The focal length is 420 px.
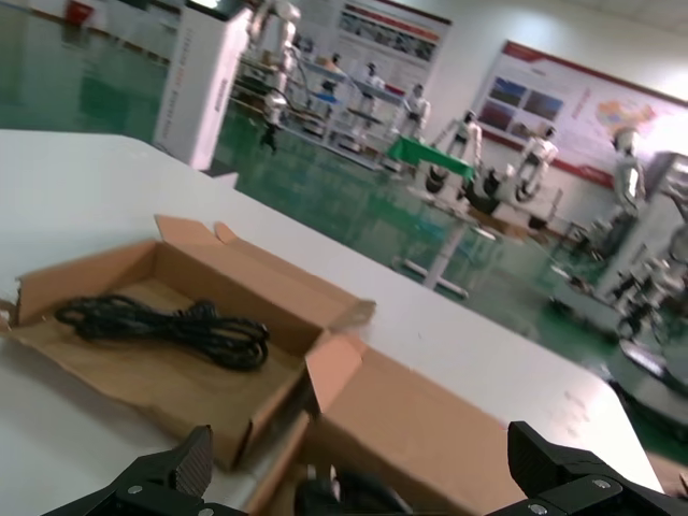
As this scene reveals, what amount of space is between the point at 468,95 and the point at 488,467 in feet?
15.72

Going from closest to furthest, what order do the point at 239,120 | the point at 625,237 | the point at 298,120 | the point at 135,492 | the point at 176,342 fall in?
the point at 135,492
the point at 176,342
the point at 625,237
the point at 239,120
the point at 298,120

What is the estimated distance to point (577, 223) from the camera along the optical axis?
4.47 metres

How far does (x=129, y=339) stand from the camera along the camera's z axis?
1.339 feet

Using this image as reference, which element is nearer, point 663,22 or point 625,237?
point 625,237

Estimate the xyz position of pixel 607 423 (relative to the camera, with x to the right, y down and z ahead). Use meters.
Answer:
(0.374, 0.232, 0.595)

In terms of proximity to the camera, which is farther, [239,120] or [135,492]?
[239,120]

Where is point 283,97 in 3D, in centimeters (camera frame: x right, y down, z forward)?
(-36.2, -94.3, 242.8)

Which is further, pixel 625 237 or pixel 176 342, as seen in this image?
pixel 625 237

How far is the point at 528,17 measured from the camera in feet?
13.97

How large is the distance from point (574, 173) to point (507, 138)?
0.78 meters

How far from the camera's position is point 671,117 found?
4.01 metres

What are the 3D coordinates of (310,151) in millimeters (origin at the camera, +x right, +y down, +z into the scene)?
(-410, -1254, 4831)

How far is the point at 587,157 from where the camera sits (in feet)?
14.23

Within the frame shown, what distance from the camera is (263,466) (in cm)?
34.3

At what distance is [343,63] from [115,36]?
2608 mm

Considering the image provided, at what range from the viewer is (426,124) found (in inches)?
187.09

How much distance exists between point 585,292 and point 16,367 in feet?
9.44

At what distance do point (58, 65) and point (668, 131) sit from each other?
5811mm

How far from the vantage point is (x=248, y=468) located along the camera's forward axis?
335 mm

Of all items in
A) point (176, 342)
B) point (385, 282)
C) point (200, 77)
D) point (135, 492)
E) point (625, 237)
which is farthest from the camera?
point (625, 237)

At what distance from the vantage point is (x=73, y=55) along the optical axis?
13.795 feet

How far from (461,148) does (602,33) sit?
5.552 ft
